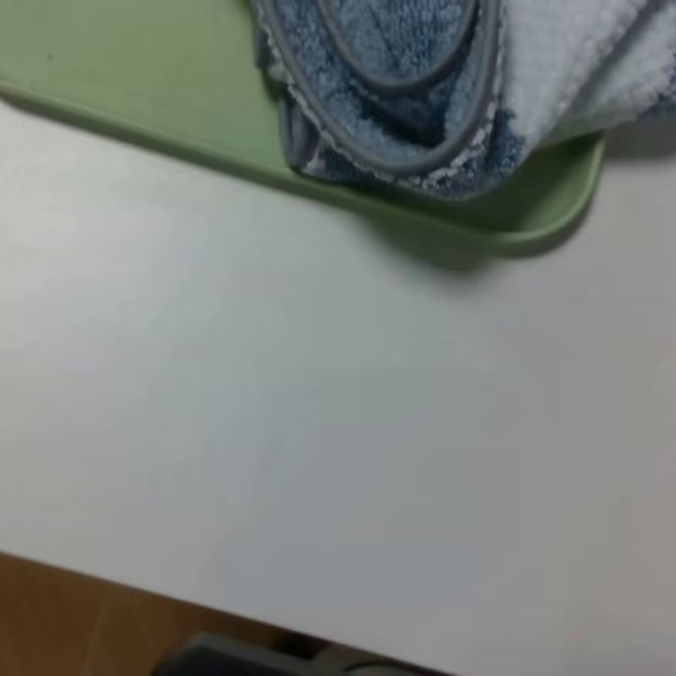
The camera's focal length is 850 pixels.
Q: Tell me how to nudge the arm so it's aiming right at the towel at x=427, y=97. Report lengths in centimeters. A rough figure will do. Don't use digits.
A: Right four centimetres / up four centimetres
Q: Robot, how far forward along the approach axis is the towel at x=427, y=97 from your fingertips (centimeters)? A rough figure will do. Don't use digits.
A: Nineteen centimetres
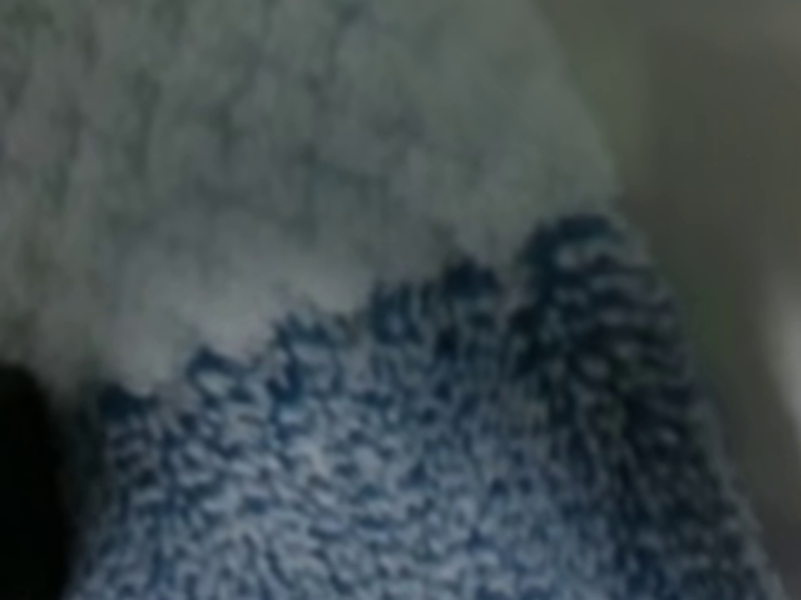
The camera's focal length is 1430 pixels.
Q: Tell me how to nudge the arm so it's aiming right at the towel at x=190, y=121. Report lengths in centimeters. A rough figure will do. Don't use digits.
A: Left three centimetres / up three centimetres
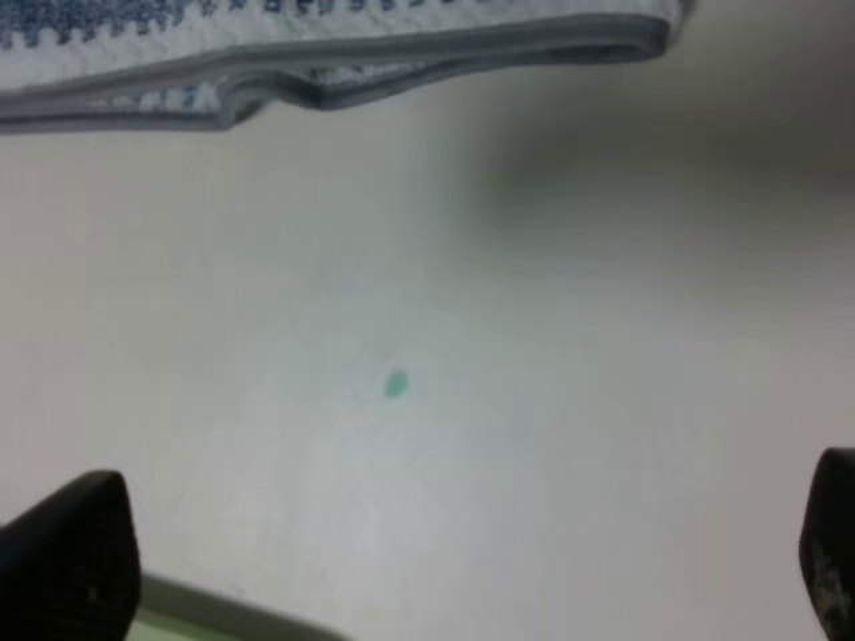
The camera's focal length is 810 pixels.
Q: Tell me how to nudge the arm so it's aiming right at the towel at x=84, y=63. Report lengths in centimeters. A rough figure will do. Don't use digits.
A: Left nine centimetres / up six centimetres
